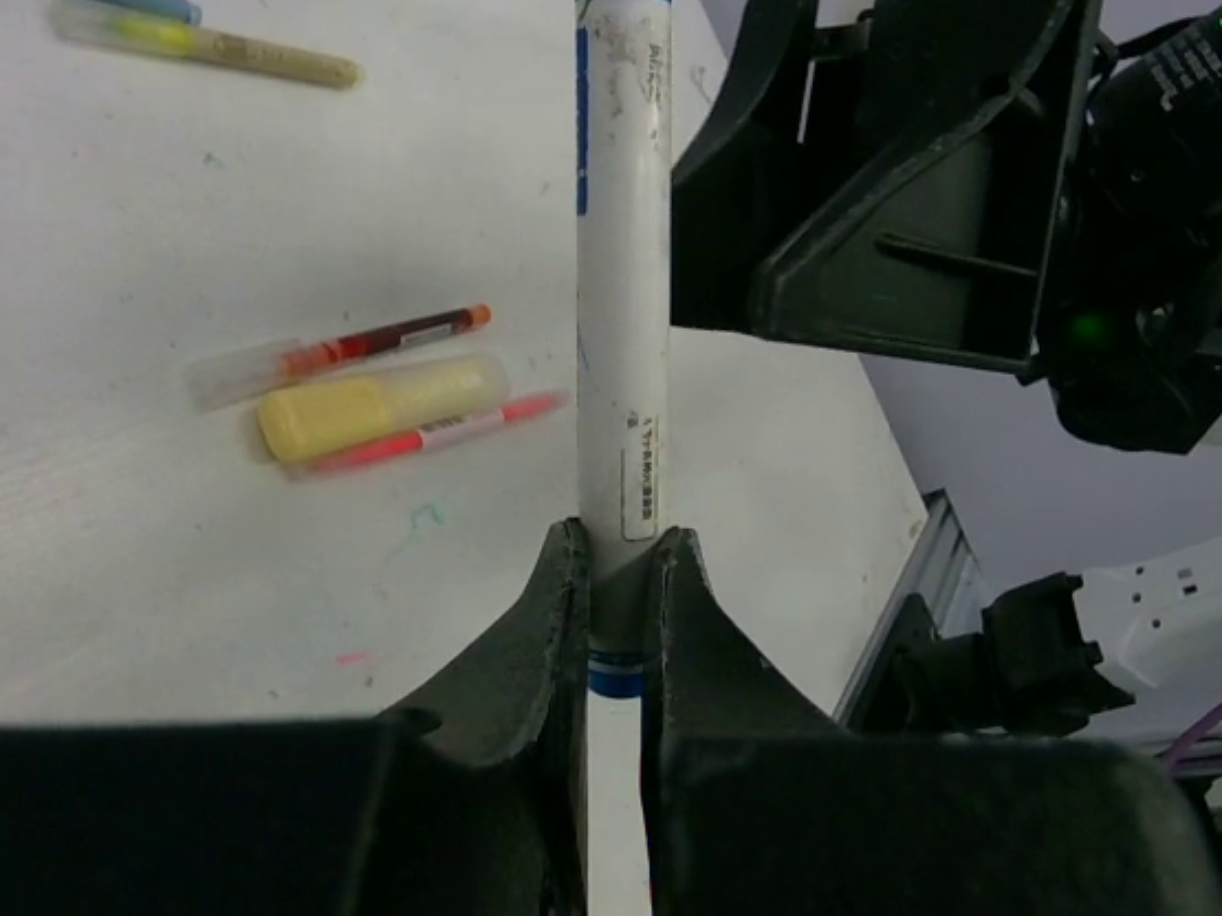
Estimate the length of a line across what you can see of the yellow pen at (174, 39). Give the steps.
True size ≈ 11.3 cm
Endpoints: (54, 15), (361, 76)
Apparent size = √((361 − 54)² + (76 − 15)²) = 313 px
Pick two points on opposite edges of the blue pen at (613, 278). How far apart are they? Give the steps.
True size ≈ 1.3 cm
Endpoints: (577, 278), (668, 278)
Apparent size = 668 − 577 = 91 px
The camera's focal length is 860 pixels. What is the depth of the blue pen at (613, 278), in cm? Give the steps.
Distance from the camera = focal length × true size / apparent size = 860 × 1.3 / 91 = 12.3 cm
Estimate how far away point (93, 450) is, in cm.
23.6
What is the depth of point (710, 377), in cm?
55.0
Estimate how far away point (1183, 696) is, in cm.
79.0
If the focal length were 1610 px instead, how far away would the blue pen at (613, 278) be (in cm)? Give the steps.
Distance from the camera = focal length × true size / apparent size = 1610 × 1.3 / 91 = 23.0 cm
